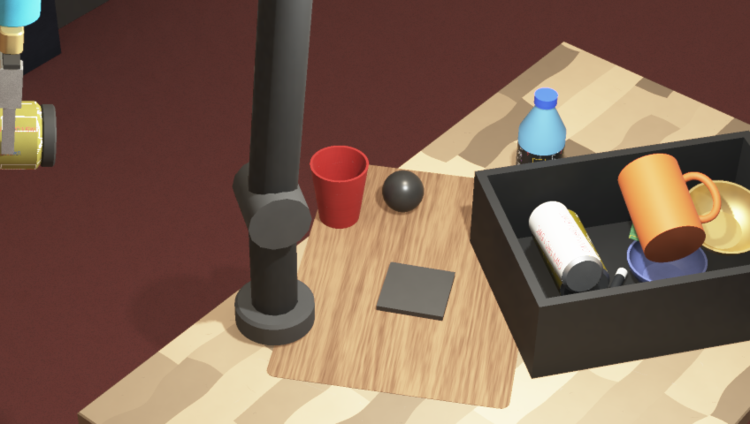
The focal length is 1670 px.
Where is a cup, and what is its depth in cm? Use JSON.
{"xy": [339, 185], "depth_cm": 217.0}
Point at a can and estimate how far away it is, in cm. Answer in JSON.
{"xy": [565, 246], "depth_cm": 202.4}
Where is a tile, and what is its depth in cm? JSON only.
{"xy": [416, 291], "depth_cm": 213.2}
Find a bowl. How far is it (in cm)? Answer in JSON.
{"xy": [729, 219], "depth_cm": 214.5}
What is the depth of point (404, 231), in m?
2.231
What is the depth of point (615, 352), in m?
2.033
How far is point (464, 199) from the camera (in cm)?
228.5
